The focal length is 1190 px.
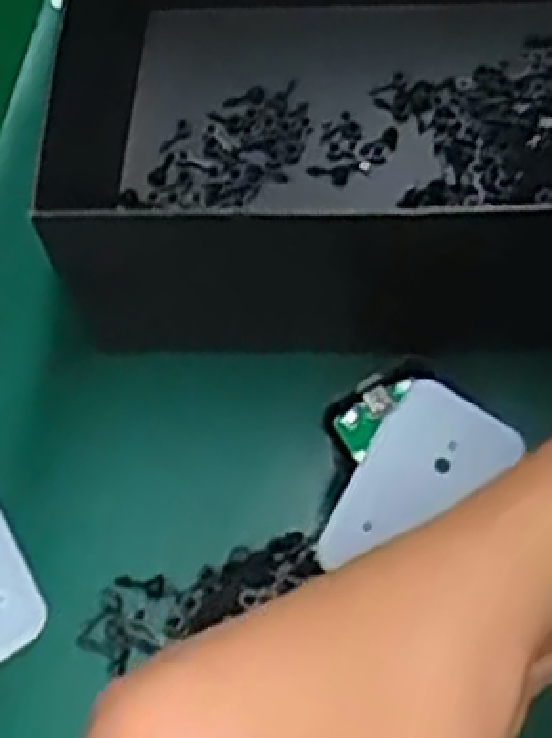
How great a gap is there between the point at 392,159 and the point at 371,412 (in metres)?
0.136

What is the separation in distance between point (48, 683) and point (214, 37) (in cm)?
28.0

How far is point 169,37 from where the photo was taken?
0.520 metres

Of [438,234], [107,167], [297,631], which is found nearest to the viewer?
[297,631]

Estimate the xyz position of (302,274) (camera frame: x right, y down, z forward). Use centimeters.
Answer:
(0.9, -3.1, 38.9)

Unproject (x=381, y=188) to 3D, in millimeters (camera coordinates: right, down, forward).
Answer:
(42, -72, 468)

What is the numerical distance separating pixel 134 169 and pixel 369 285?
13.7 cm

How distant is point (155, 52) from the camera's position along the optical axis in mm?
516

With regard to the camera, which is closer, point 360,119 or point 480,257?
point 480,257

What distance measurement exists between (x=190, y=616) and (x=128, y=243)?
0.396ft

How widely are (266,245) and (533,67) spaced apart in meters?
0.180

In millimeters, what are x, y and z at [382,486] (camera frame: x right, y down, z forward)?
(33, 36, 373)

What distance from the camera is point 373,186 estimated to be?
18.46 inches

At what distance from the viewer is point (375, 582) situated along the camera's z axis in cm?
27.3

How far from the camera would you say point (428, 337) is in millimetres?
426

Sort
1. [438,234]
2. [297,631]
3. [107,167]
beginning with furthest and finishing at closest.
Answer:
1. [107,167]
2. [438,234]
3. [297,631]

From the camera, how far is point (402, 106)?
489mm

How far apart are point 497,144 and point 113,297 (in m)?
0.170

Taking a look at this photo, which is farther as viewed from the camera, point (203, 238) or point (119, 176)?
point (119, 176)

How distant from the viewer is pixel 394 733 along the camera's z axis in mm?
245

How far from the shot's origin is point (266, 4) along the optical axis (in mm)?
528

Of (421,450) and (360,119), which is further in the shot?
(360,119)

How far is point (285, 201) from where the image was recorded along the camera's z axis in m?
0.474
